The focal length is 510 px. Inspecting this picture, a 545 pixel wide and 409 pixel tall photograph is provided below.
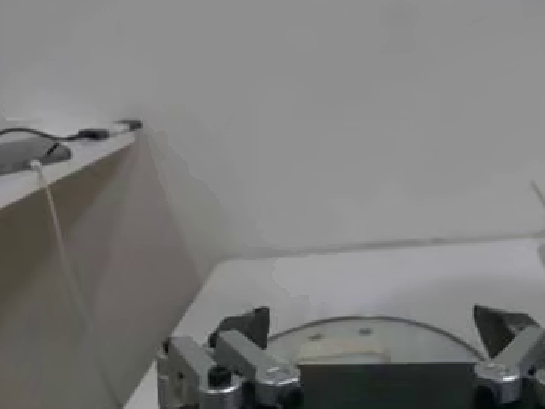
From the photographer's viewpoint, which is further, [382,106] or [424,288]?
[382,106]

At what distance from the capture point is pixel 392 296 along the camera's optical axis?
607 mm

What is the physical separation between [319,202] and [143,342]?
0.392m

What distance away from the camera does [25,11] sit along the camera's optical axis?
755mm

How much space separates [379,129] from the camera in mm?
694

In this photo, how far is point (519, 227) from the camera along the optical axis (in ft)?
2.276

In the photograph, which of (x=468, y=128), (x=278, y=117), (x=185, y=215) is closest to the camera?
(x=468, y=128)

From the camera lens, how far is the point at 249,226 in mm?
783

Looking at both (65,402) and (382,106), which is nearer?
(382,106)

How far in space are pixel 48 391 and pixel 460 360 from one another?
774mm

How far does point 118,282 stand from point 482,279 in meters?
0.566

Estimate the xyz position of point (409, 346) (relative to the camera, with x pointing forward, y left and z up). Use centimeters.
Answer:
(51.0, -14.0, -14.5)

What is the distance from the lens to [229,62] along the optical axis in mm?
712

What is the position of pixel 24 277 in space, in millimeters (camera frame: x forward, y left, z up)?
(898, 400, -119)

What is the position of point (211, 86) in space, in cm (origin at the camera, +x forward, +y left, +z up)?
(72.8, 8.2, 16.4)

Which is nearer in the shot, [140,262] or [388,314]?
[388,314]

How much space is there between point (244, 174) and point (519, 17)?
430 mm

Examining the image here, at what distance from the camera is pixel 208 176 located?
2.533ft

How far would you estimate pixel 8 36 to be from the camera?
30.38 inches

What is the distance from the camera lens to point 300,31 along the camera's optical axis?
67.6 cm

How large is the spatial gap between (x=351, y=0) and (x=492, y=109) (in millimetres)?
236

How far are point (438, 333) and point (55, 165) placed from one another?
45.7 centimetres

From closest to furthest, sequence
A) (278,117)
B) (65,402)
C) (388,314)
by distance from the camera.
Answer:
(388,314) → (278,117) → (65,402)
